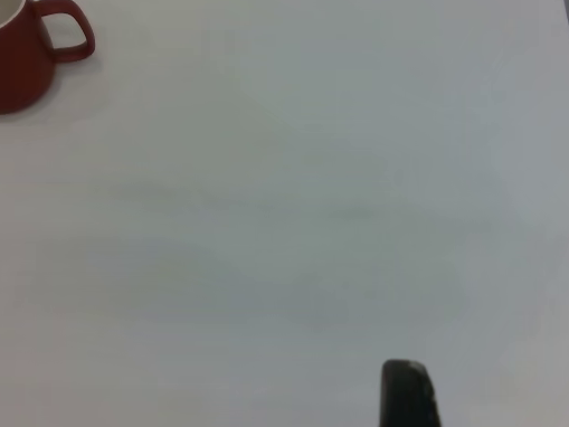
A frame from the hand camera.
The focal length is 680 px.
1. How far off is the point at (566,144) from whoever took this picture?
I'd say 579 millimeters.
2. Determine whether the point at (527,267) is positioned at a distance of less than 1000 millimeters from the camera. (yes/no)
Yes.
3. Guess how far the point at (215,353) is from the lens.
Its depth is about 471 millimeters.
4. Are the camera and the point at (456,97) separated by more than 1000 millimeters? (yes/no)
No.
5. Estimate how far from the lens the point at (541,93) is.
That's 607 millimeters.
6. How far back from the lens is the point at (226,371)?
About 465 millimeters.
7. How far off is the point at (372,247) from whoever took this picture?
Depth: 519 millimeters.
